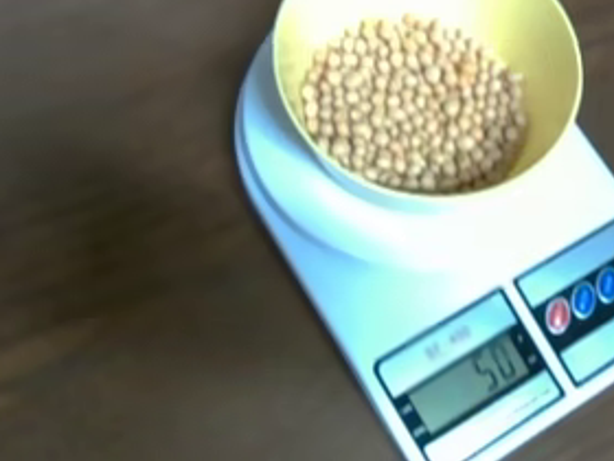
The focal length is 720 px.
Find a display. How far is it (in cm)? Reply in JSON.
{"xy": [481, 376], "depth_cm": 30.5}
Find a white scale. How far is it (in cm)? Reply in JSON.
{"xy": [496, 306], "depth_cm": 31.2}
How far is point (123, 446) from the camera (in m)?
0.296
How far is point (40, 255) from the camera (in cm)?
31.4
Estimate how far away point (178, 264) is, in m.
0.321
